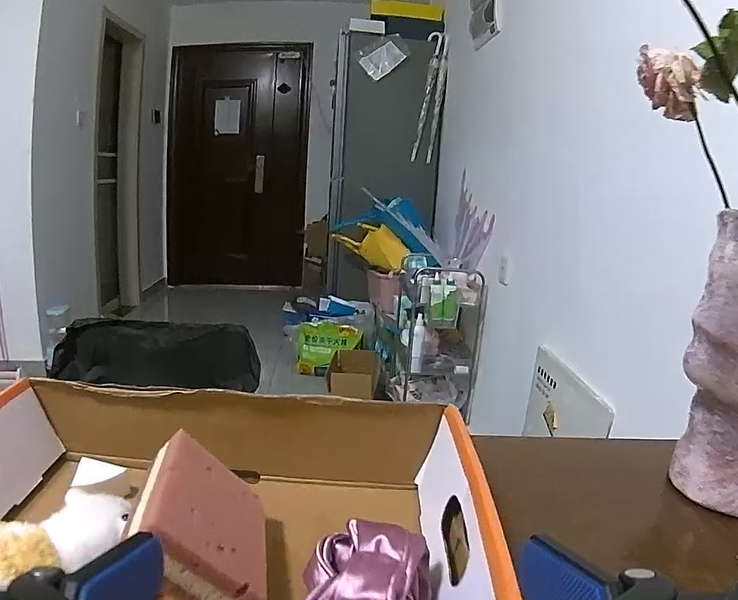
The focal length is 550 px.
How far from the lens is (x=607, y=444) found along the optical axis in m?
0.480

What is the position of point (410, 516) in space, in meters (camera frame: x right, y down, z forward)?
(0.029, 0.144, 0.349)

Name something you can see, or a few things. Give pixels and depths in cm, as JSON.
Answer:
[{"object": "purple satin cloth", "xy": [364, 585], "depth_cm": 18.5}, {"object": "open cardboard box", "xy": [238, 427], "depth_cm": 37.1}, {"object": "yellow-and-white plush toy", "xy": [9, 541], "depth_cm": 19.6}, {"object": "pink sponge block", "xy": [210, 527], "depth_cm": 24.1}]

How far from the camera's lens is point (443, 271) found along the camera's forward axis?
1.904 metres

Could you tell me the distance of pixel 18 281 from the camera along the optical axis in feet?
7.610

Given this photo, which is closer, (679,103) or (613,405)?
(679,103)

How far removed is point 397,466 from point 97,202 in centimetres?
347.6

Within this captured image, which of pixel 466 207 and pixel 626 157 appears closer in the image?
pixel 626 157

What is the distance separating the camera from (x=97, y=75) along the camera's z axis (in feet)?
9.445

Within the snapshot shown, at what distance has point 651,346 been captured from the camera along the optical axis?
2.912 ft

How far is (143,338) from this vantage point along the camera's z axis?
3.735 feet

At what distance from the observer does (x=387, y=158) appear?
9.251 feet

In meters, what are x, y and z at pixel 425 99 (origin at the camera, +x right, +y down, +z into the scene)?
(0.298, -1.065, 2.760)

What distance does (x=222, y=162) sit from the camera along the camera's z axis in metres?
4.430

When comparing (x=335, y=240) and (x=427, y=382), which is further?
(x=335, y=240)

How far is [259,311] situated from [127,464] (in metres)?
3.596

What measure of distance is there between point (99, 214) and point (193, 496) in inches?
139.79

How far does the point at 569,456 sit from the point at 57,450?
432 mm
